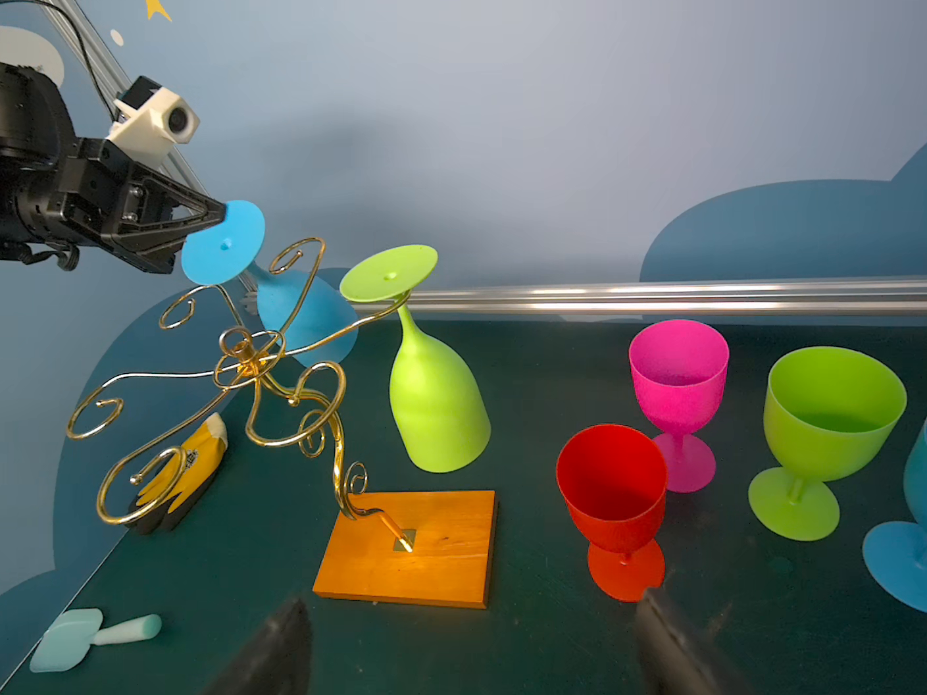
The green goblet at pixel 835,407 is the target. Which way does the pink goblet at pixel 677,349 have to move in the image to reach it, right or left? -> right
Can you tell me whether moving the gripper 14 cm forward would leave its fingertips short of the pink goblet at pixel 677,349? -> Yes.
